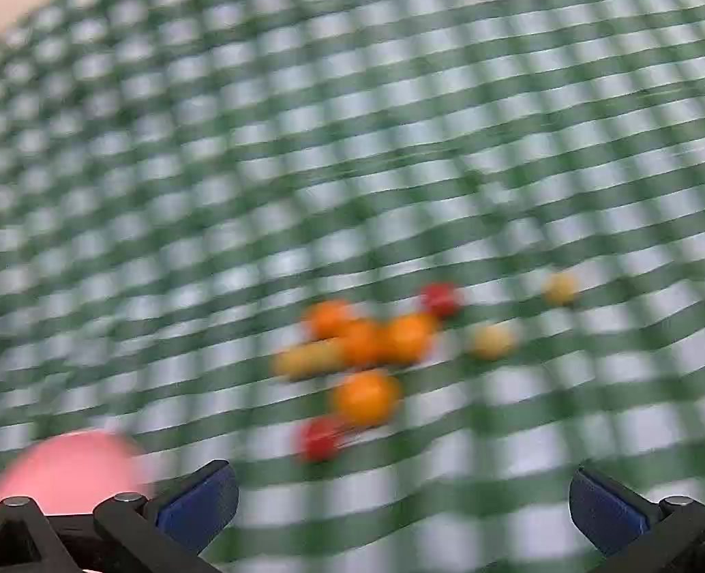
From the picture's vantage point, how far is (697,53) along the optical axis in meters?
0.492

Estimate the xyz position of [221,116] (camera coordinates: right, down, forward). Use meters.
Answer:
(-0.167, -0.216, 0.605)

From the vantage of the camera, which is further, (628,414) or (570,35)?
(570,35)

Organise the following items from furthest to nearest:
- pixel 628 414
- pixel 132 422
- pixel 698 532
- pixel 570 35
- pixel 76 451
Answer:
pixel 570 35 → pixel 132 422 → pixel 76 451 → pixel 628 414 → pixel 698 532

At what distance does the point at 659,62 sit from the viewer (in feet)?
1.667

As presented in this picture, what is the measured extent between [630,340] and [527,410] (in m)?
0.109

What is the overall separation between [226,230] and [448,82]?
32.0 cm

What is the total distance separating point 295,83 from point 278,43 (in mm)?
64

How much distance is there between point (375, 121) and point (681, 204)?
0.359 m

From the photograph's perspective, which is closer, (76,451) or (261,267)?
(76,451)

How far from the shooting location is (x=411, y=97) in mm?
590

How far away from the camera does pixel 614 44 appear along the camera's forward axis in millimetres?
534

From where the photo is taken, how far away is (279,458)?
0.357 meters

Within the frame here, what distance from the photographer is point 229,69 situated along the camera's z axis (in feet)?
1.975

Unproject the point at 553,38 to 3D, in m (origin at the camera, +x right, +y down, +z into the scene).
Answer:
(0.244, -0.325, 0.560)

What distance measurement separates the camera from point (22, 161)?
59.5cm

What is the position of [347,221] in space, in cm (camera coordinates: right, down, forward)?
(-0.6, -7.1, 55.0)

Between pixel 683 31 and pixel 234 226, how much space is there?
632 millimetres

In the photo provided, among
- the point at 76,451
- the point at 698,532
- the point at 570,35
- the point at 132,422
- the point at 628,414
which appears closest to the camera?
the point at 698,532

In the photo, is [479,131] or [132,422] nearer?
[132,422]

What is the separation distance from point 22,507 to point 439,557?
23.4cm

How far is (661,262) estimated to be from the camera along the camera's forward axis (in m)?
0.400

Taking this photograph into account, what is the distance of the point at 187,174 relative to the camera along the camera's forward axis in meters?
0.602
